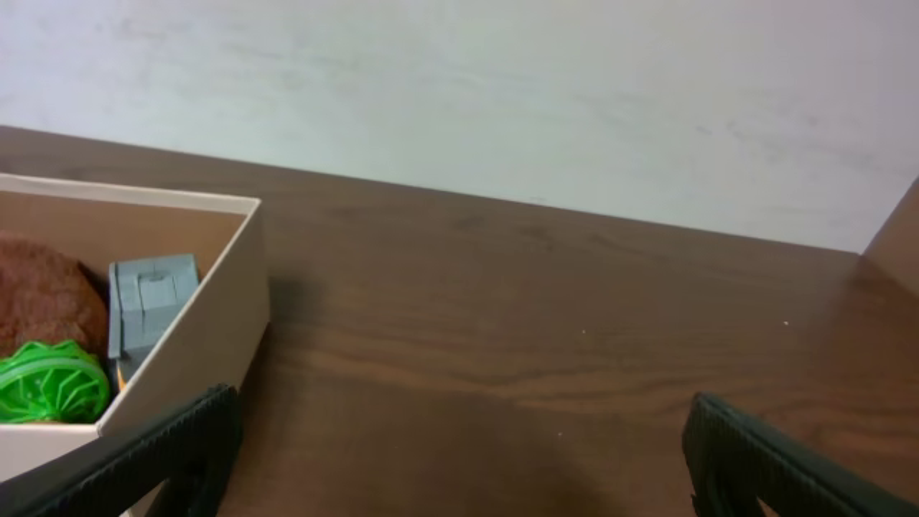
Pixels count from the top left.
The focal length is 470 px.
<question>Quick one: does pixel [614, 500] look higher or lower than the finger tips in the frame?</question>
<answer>lower</answer>
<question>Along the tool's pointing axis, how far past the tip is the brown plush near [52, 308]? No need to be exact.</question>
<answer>14 centimetres</answer>
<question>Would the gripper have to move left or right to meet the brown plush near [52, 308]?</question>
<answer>left</answer>
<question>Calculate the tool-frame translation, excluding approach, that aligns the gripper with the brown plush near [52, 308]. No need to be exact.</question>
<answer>left: 22 centimetres; down: 6 centimetres</answer>
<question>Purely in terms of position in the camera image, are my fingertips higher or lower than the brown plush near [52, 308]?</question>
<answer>lower</answer>
